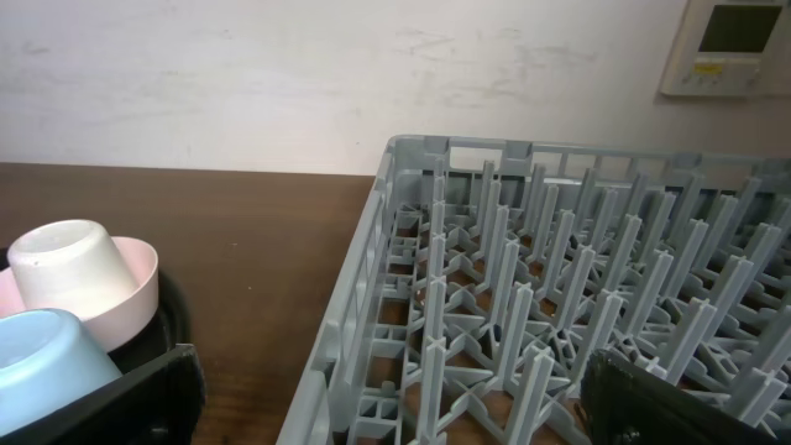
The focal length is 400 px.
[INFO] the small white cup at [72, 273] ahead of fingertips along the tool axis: 0.164 meters.
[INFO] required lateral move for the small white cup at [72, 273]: Left.
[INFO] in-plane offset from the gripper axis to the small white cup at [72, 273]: Left 0.224 meters, down 0.078 meters.
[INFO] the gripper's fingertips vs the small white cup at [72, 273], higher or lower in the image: Lower.
